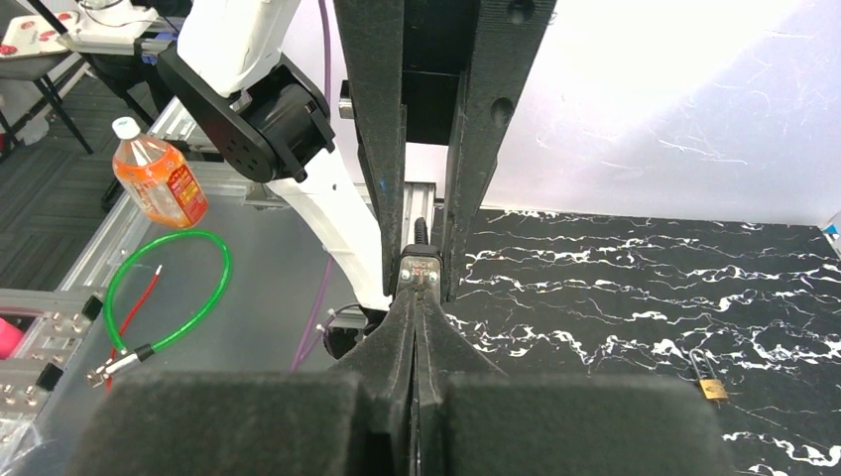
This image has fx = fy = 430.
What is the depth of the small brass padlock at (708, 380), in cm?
56.8
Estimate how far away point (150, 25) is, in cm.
105.5
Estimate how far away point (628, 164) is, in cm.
74.4
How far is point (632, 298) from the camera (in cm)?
67.8
